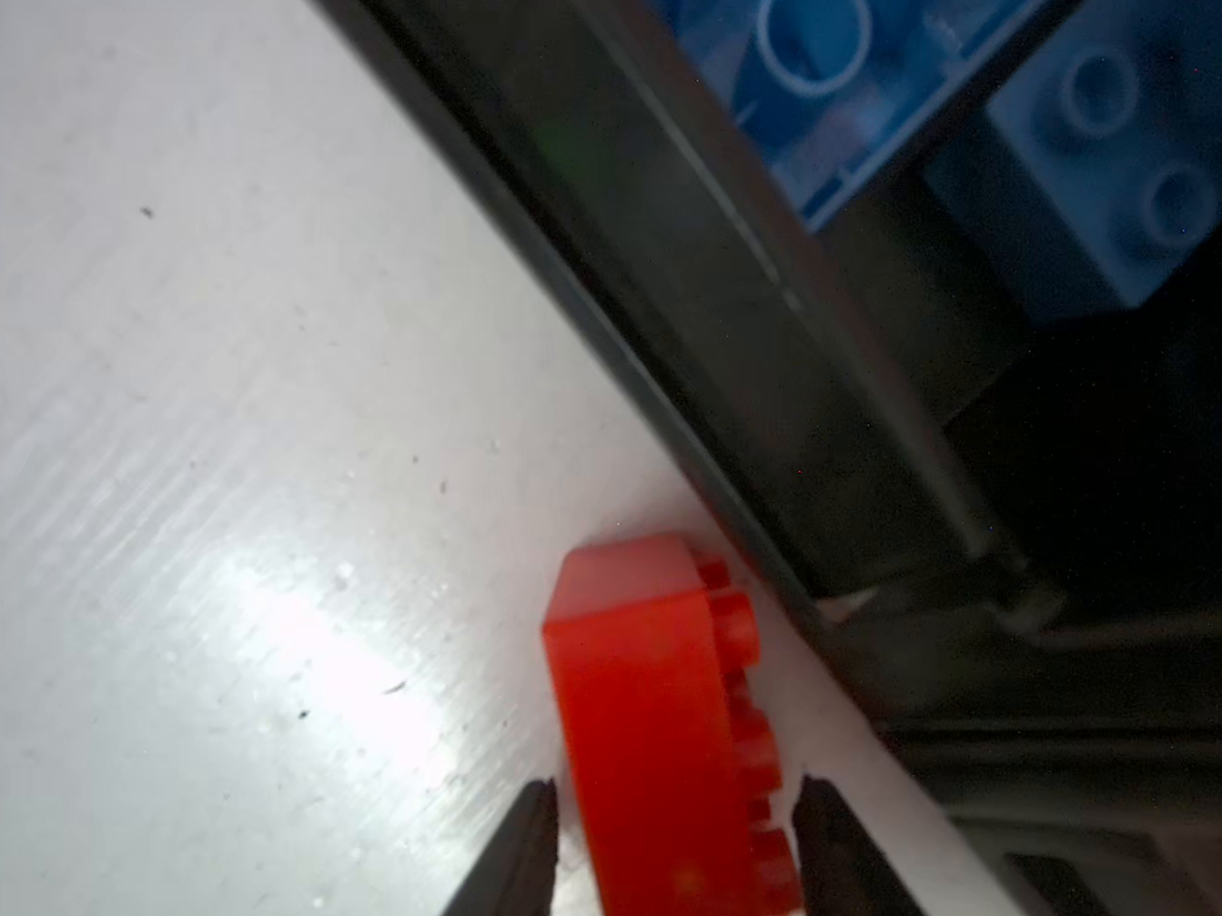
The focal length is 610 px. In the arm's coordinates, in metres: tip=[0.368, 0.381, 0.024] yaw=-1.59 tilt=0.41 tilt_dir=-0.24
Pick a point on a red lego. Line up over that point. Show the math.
Red lego: pixel (661, 775)
Going straight down, the gripper lands at: (683, 818)
Gap right in the image: about -0.005 m
Gap up in the image: about 0.019 m
Image right, in the arm's axes = (cos(yaw), sin(yaw)) = (cos(-1.59), sin(-1.59)) = (-0.019, -1.000)
Image up, in the arm's axes = (-sin(yaw), cos(yaw)) = (1.000, -0.019)
Move = gap right * image right + gap up * image up = -0.005 * (-0.019, -1.000) + 0.019 * (1.000, -0.019) = (0.019, 0.005) m
New position = tip + move = (0.368, 0.381) + (0.019, 0.005) = (0.387, 0.386) m
Length of the move = sqrt(0.019^2 + 0.005^2) = 0.01965 m
Lined up before moving (within 0.02 m)? 0.01965 < 0.02, so yes
